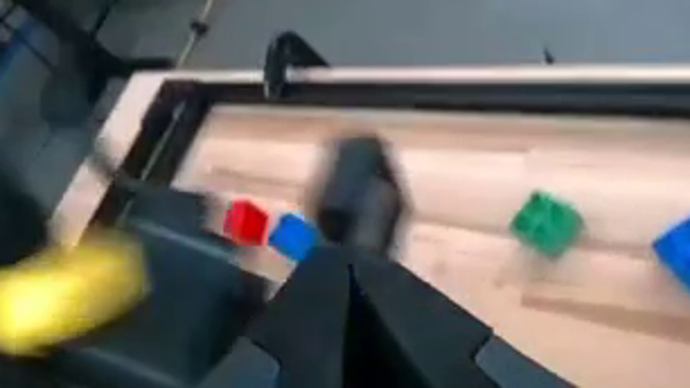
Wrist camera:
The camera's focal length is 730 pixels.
Compute the depth of the red block at (249,219) in camera coordinates. (in millimetres)
622 millimeters

Which object, pixel (307,373) or pixel (639,222), has more distance to the camera?
Pixel (639,222)

Would the green block at (546,219) be more than 200 millimeters from the camera in this shot?
Yep

